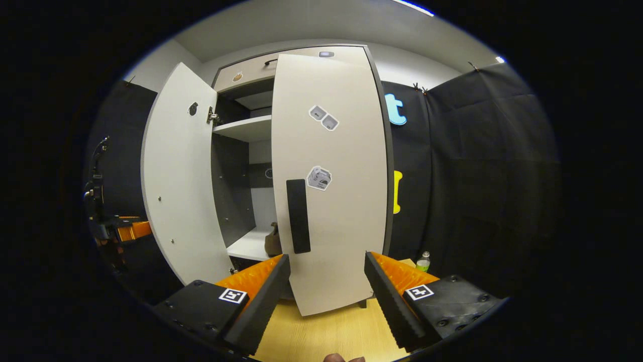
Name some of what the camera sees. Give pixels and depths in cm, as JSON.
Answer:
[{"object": "tall white shoe cabinet", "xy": [251, 128], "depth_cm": 45.4}, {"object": "brown shoe", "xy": [273, 241], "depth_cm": 42.0}]

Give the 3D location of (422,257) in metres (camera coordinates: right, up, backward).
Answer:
(0.457, -0.374, -0.563)

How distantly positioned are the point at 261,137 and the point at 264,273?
2.003 ft

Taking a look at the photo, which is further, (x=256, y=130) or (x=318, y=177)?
(x=256, y=130)

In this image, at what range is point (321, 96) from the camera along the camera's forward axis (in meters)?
0.30

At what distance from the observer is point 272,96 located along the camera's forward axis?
512 mm

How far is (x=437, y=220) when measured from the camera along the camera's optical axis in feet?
3.27

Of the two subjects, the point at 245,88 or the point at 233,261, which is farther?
the point at 233,261

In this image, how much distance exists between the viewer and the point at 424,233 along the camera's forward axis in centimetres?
111.7

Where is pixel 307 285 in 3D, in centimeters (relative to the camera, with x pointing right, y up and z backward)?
(-3.9, -28.9, -33.2)

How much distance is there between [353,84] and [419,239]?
135.9cm

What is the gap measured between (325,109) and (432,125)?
46.60 inches

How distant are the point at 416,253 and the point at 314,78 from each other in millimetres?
1537

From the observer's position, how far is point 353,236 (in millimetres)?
350

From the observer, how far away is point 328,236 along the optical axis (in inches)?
13.14

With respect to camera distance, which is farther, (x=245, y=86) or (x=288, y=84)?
(x=245, y=86)

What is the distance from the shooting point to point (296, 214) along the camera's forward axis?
0.30m

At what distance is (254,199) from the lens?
70.5 centimetres
